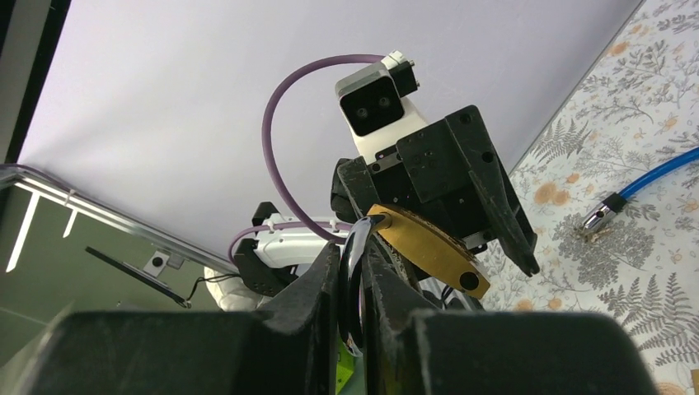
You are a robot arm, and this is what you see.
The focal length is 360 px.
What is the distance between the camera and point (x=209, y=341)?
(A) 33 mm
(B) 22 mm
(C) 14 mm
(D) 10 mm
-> (A)
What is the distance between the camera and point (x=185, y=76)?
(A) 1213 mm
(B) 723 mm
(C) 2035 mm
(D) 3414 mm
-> (B)
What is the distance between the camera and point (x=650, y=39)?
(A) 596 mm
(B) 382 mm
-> (A)
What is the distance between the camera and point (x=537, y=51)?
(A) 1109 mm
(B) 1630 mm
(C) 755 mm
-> (C)
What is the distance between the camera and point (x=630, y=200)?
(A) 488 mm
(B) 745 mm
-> (A)
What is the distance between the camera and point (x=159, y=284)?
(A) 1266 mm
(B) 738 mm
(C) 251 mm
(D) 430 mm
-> (B)
